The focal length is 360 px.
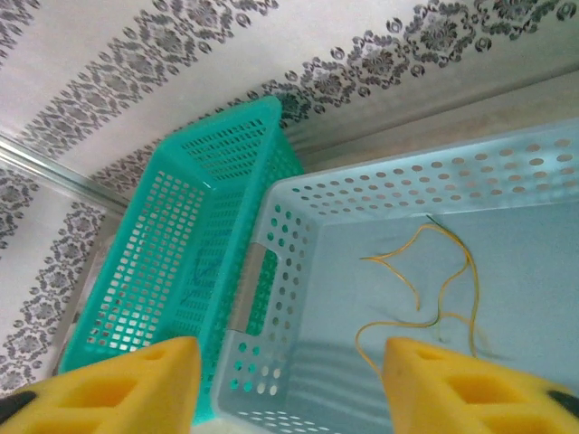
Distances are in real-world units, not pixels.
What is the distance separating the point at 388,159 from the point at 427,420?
228 millimetres

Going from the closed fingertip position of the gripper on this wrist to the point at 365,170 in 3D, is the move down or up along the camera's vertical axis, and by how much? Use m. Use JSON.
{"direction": "up", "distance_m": 0.076}

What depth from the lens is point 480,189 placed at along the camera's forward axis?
272 mm

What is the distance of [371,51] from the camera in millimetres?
345

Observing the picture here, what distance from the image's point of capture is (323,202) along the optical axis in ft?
1.158

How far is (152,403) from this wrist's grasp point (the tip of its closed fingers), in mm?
39

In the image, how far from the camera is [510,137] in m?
0.221

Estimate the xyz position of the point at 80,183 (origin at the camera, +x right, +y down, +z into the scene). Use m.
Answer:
(-0.420, -0.076, 0.710)

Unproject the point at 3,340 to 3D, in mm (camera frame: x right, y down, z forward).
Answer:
(-491, 205, 604)

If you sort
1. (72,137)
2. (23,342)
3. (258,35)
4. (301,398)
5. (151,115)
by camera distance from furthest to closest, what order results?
1. (23,342)
2. (72,137)
3. (151,115)
4. (258,35)
5. (301,398)

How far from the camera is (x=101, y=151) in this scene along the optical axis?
61.2 cm

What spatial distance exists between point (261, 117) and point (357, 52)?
124 mm

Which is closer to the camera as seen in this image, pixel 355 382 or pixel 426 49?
pixel 355 382

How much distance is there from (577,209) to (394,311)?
0.152 metres

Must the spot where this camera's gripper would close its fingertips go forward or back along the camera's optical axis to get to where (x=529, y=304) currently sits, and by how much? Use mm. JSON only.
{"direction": "forward", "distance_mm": 151}

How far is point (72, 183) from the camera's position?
2.299 feet

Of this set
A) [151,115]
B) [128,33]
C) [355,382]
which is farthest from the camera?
[151,115]

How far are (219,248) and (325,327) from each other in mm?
217

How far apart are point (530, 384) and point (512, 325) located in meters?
0.215

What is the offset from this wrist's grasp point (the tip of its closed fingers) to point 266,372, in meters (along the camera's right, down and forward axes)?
(-0.022, 0.102, 0.228)

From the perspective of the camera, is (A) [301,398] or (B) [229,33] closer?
(A) [301,398]

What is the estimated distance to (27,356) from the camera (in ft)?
2.057

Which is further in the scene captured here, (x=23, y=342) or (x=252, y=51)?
(x=23, y=342)

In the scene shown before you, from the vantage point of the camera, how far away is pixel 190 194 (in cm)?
55.0

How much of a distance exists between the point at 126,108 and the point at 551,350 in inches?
21.13

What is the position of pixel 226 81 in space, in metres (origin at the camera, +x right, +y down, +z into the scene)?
(-0.074, -0.163, 0.416)

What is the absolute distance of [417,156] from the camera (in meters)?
0.258
